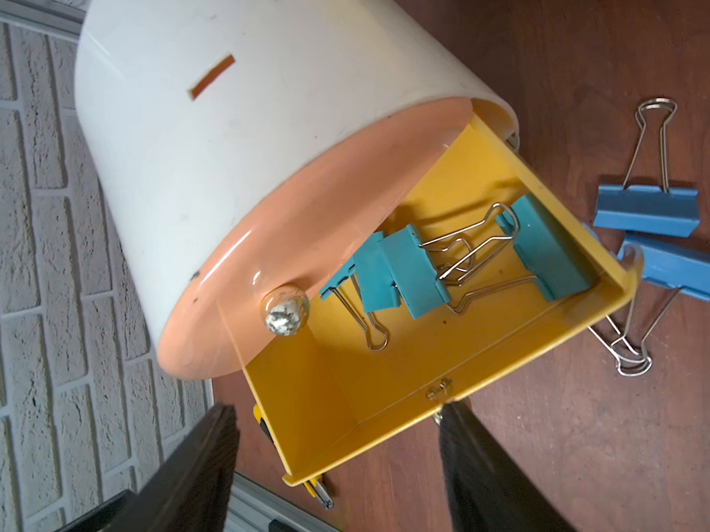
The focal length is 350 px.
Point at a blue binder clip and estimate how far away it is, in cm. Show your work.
Location: (649, 209)
Edges: (645, 232), (660, 97)
Apparent size = √((660 − 645)² + (232 − 97)²) = 136 px
Real size ≈ 8.6 cm
Distance = focal length × real size ÷ apparent size = 350 × 8.6 ÷ 136 = 22.1 cm
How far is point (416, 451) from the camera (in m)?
0.362
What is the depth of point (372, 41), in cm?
13.0
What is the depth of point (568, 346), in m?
0.275
